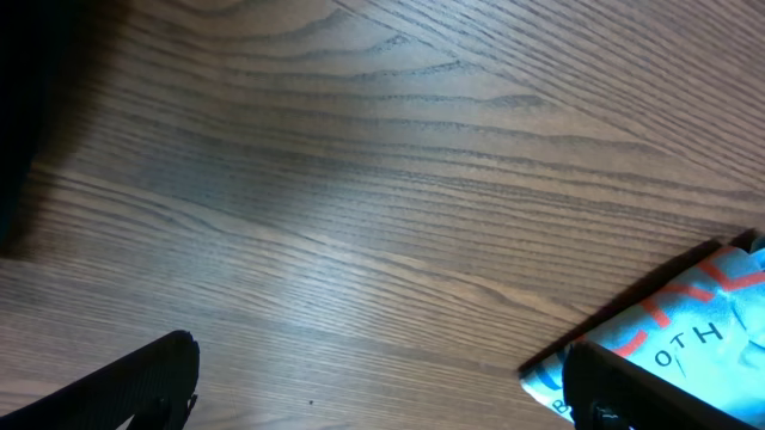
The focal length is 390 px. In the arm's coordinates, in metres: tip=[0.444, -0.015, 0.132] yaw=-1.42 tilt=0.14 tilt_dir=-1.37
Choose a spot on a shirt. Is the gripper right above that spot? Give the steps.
Shirt: pixel (698, 317)
Spot straight below the gripper: (347, 170)
Offset right in the picture: about 0.228 m
Offset up in the picture: about -0.097 m
Picture right, in the arm's axes = (cos(yaw), sin(yaw)) = (cos(-1.42), sin(-1.42)) = (0.150, -0.989)
Picture up, in the arm's axes = (-sin(yaw), cos(yaw)) = (0.989, 0.150)
Move = offset right * picture right + offset up * picture up = 0.228 * (0.150, -0.989) + (-0.097) * (0.989, 0.150) = (-0.062, -0.240) m
New position = tip + move = (0.444, -0.015) + (-0.062, -0.240) = (0.382, -0.255) m
Distance to move = sqrt((-0.062)^2 + (-0.240)^2) = 0.248 m
Lined up (within 0.02 m)? 0.248 >= 0.02, so no
